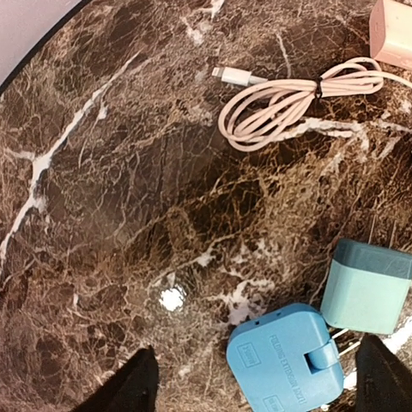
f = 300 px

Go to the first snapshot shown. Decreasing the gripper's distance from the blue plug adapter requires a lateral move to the right.
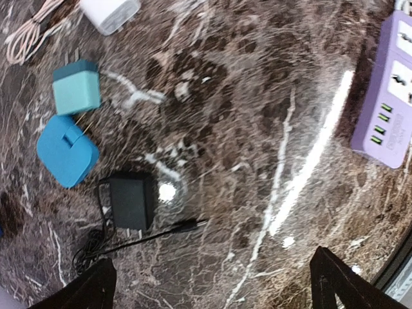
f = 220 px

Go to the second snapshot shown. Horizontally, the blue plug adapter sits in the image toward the left.
